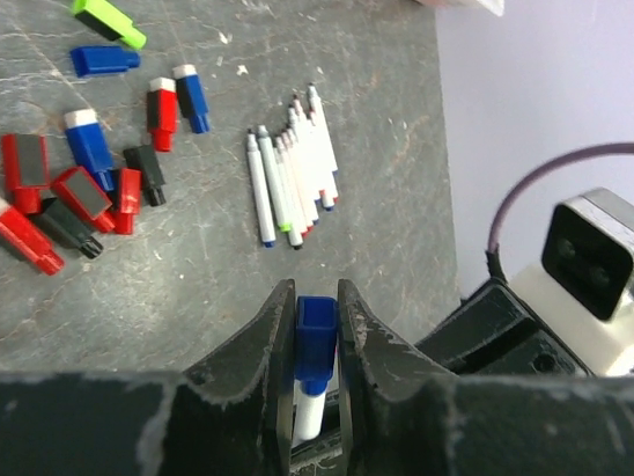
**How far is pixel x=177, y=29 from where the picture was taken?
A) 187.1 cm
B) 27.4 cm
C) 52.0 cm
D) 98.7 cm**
B) 27.4 cm

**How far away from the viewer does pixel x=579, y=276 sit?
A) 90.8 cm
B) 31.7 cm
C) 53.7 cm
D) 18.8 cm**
D) 18.8 cm

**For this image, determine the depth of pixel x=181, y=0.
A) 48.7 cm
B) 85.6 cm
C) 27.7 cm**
C) 27.7 cm

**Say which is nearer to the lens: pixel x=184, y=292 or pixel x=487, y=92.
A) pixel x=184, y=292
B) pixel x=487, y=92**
A) pixel x=184, y=292

